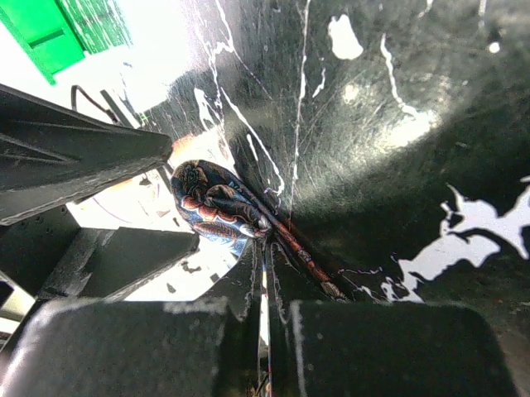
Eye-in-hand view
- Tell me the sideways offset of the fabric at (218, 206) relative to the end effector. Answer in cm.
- left by 2.0 centimetres
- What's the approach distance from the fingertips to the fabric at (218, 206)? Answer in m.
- about 0.009 metres
